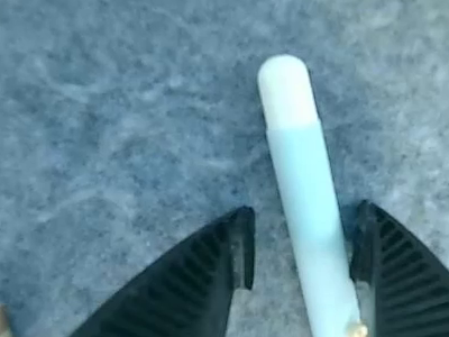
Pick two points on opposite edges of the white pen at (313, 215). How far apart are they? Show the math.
Actual size ≈ 1.3 cm
Edges: (286, 221), (338, 210)
Size in pixels = sqrt((338 - 286)^2 + (221 - 210)^2) = 53 px
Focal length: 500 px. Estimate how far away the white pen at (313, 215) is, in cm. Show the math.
Distance = focal length * actual size / size in pixels = 500 * 1.3 / 53 = 12.3 cm
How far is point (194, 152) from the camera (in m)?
0.123
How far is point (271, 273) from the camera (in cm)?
12.8
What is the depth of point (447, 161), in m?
0.122
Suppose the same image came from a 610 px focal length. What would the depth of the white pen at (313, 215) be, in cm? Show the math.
Distance = focal length * actual size / size in pixels = 610 * 1.3 / 53 = 15.0 cm
